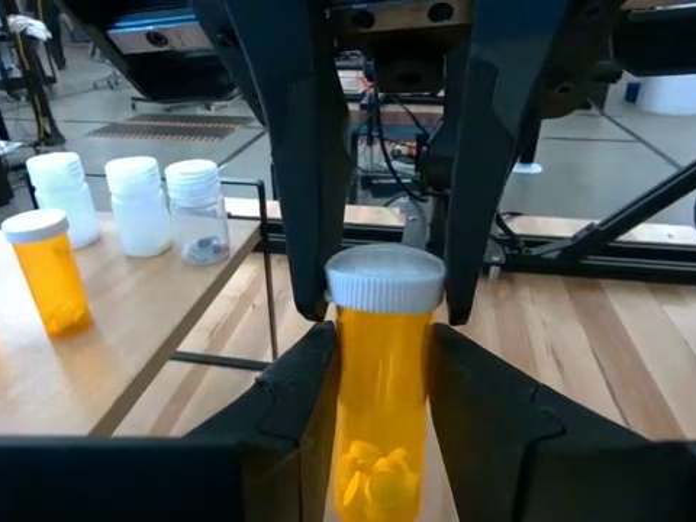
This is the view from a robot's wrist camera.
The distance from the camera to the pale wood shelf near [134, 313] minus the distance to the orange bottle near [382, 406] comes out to 15.7 centimetres.
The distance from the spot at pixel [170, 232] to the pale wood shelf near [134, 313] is 8.4 centimetres.
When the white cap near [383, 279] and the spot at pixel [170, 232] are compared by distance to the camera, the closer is the white cap near [383, 279].
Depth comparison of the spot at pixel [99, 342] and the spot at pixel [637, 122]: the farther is the spot at pixel [637, 122].
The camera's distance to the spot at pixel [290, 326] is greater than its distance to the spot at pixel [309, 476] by 43.2 centimetres.
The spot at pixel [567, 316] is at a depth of 50.1 centimetres.
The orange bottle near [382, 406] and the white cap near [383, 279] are 2.8 centimetres apart.
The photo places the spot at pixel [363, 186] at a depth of 264.8 centimetres.
